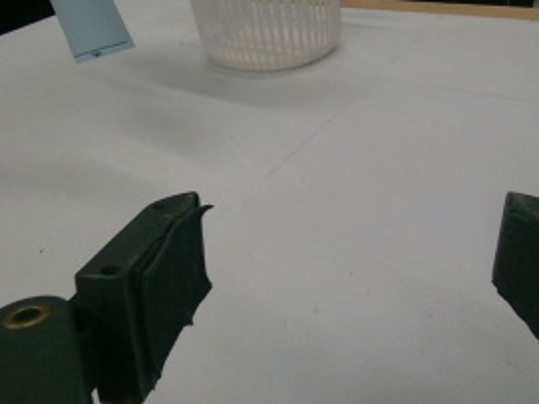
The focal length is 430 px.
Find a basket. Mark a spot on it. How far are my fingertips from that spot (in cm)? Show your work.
Where the fingertips would meet: at (349, 242), depth ≈ 11.2 cm
Basket: at (267, 14), depth ≈ 31.4 cm
Ahead = object depth − fingertip depth = 31.4 − 11.2 = 20.2 cm
Right of the fingertips ≈ -4.3 cm
Down from the fingertips ≈ -15.1 cm
Distance = √(ahead² + right² + down²) = √(20.2² + (-4.3)² + (-15.1)²) = 25.6 cm
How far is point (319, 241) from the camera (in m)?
0.199
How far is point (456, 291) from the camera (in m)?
0.170
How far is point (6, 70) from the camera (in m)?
0.425
